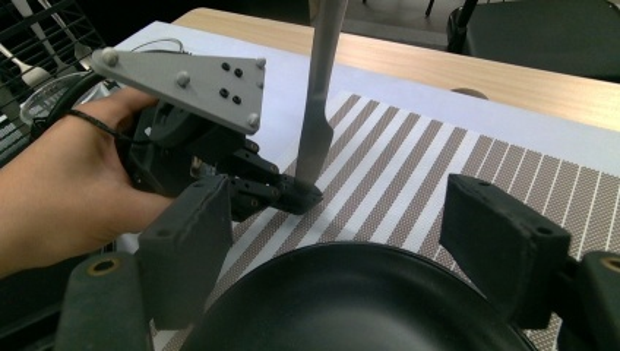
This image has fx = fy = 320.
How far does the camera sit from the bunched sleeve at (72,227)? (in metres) I don't see the bunched sleeve anywhere in the frame.
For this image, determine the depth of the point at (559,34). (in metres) Roughly 0.74 m.
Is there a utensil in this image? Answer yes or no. Yes
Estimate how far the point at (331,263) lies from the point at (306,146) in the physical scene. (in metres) Looks like 0.08 m.
